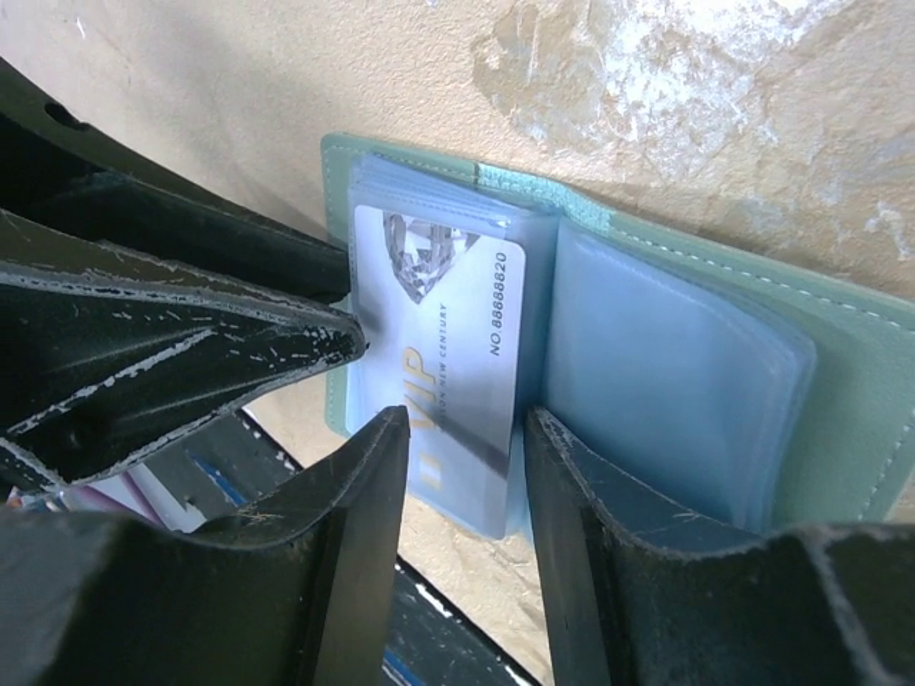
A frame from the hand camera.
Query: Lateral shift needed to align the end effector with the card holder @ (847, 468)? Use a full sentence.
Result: Compared with the fingertips, the card holder @ (847, 468) sits off to the side by 7.5 cm right.
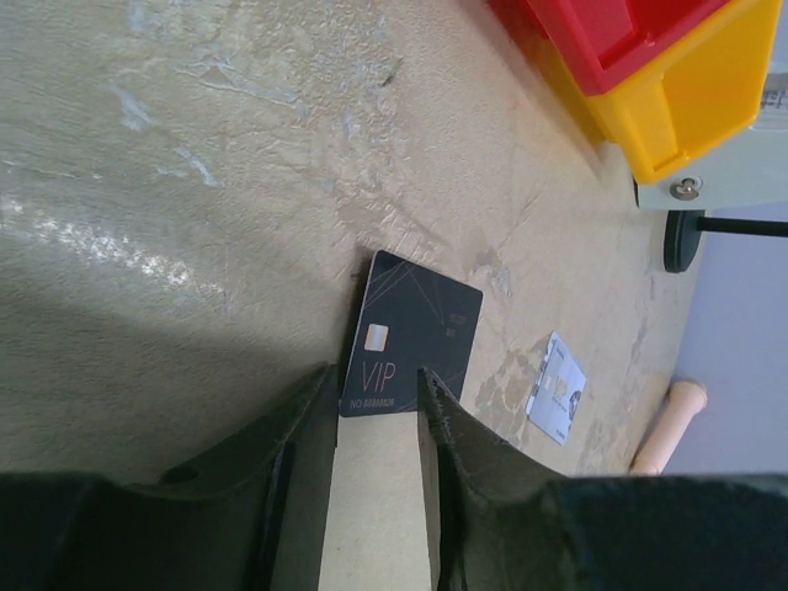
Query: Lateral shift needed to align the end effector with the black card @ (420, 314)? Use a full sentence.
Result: Compared with the fingertips, the black card @ (420, 314) sits off to the side by 1.5 cm right.
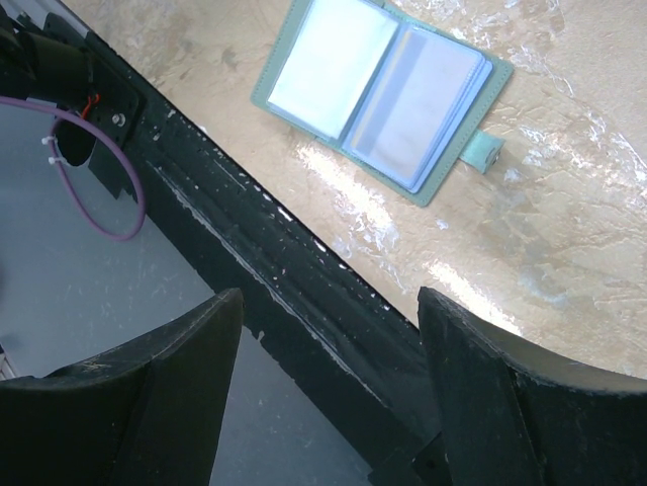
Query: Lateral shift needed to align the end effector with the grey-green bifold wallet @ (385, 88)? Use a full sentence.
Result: Compared with the fingertips, the grey-green bifold wallet @ (385, 88) sits off to the side by 3.9 cm right.
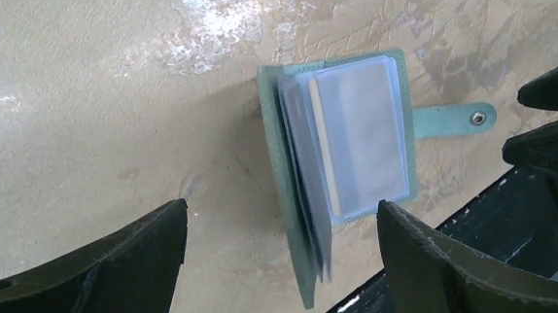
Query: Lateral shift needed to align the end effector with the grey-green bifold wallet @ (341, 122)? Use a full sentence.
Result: Compared with the fingertips, the grey-green bifold wallet @ (341, 122) sits off to the side by 3.2 cm right.
